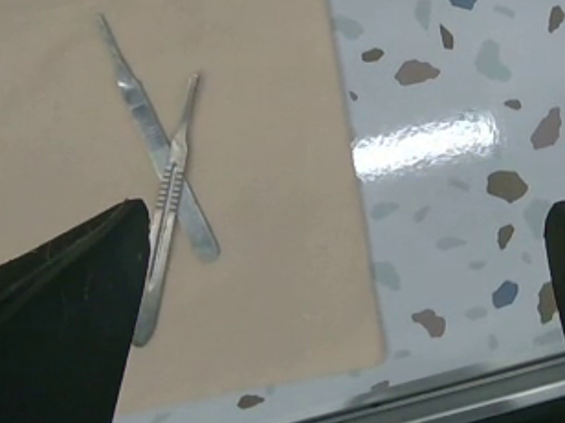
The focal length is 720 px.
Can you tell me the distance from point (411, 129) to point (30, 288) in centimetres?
26.4

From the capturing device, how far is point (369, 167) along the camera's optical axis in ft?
1.141

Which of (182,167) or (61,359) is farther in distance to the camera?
(182,167)

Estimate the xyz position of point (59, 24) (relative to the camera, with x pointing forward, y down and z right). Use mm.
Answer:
(324, -84, -99)

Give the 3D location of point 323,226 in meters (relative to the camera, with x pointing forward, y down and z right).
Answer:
(0.354, 0.007, 0.021)

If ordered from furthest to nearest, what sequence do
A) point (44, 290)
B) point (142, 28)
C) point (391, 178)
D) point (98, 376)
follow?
point (391, 178)
point (142, 28)
point (98, 376)
point (44, 290)

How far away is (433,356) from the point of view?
378 millimetres

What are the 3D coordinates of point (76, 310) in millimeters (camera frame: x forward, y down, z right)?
(116, 15, -31)

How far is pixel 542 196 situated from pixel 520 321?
0.221 feet

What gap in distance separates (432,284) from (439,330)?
2.6 cm

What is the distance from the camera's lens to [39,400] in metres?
0.105

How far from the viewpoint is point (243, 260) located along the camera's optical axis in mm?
358

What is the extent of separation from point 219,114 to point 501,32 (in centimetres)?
13.9

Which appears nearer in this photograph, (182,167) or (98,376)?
(98,376)

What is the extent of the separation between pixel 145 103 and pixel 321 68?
0.082 metres

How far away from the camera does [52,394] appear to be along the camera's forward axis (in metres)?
0.109

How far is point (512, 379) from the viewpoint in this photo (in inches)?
15.02

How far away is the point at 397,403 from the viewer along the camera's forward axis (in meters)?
0.386

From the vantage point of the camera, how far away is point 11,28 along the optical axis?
324 millimetres

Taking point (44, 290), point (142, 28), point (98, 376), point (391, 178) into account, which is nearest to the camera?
point (44, 290)

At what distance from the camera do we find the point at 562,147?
34.7cm

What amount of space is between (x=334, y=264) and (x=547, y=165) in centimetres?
11.7
